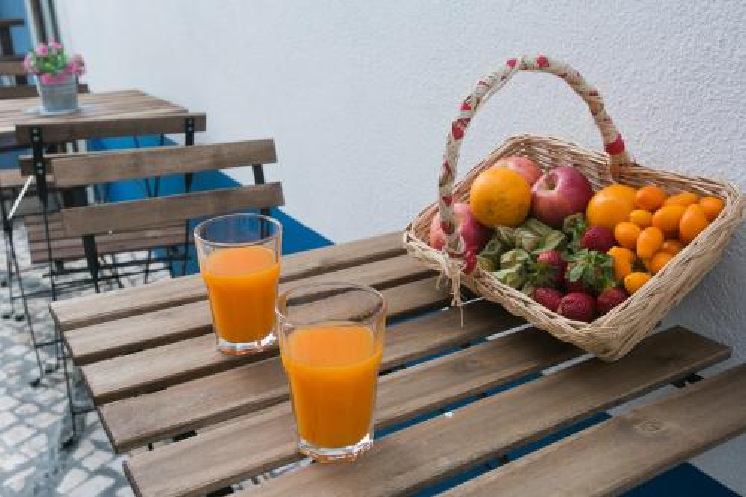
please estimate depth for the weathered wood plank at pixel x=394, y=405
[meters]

It's about 0.939 m away.

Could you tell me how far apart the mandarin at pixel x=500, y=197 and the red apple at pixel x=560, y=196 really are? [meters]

About 0.060 m.

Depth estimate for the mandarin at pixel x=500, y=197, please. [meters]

The camera is 1.075 m from the mandarin at pixel x=500, y=197.

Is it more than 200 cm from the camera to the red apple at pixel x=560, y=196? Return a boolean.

false

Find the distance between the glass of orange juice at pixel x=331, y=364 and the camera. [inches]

About 34.8 in from the camera.

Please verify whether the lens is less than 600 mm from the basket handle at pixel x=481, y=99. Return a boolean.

false

